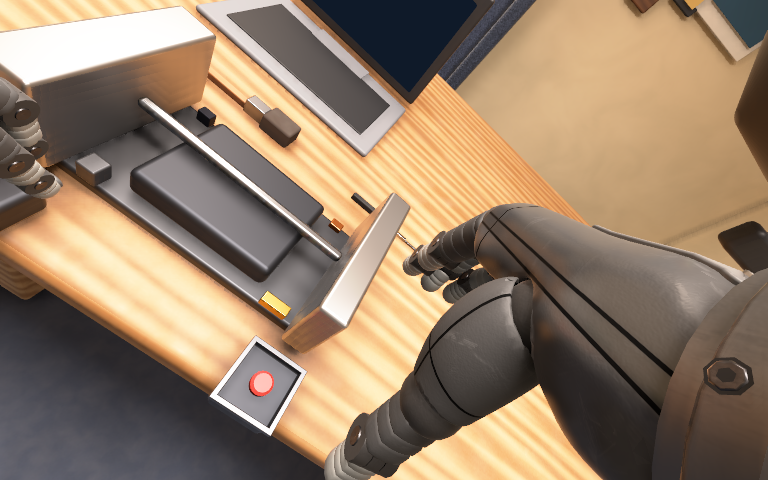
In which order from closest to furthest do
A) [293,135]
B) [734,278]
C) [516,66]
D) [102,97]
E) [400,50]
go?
[734,278], [102,97], [293,135], [400,50], [516,66]

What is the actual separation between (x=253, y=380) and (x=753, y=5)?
253.3 centimetres

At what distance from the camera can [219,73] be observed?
2.026 ft

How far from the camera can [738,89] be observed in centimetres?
178.3

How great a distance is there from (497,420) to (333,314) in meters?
0.429

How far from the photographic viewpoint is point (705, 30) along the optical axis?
169.0 centimetres

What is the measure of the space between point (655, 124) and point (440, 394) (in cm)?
262.2

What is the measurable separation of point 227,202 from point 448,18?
2.304 feet

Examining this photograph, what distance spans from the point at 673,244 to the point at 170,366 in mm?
3043

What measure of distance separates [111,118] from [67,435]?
89.3 cm

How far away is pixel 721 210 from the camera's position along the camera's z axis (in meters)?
2.167

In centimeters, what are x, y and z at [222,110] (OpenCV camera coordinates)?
(-28.1, -22.5, 57.9)

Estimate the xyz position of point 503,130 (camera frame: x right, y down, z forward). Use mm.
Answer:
(838, -768, 2333)

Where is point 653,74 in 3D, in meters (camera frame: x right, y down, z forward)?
(1.511, -0.928, 1.866)

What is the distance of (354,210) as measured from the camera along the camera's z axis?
645 millimetres

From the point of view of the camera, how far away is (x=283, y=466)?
1052 mm

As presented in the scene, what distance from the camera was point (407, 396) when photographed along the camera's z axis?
0.090 m

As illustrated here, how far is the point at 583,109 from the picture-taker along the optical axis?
208.7 centimetres

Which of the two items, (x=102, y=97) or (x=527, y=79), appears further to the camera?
(x=527, y=79)

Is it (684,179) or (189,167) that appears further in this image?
(684,179)

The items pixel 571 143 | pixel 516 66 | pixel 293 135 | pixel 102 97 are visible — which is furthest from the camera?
pixel 571 143

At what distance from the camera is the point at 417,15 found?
2.675 feet

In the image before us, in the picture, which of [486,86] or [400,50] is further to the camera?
[486,86]
